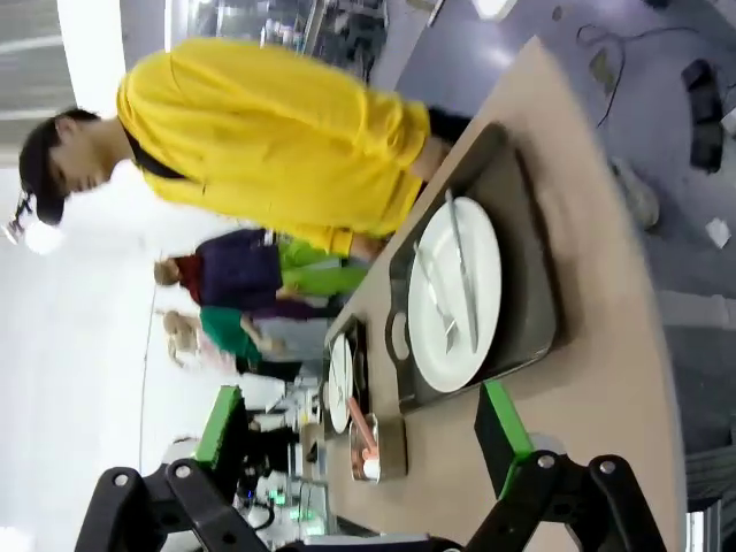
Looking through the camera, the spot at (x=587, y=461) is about 31.7 centimetres away.
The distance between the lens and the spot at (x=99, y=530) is 6.6 centimetres.
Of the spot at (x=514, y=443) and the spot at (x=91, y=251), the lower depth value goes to the spot at (x=514, y=443).
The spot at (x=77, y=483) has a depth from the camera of 344.7 centimetres.
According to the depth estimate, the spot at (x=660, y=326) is 27.6 centimetres from the camera.
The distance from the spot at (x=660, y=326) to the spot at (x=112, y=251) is 543.7 centimetres.
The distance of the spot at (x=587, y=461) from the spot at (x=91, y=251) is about 549.0 centimetres.
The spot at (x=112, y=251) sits 448.9 centimetres from the camera.
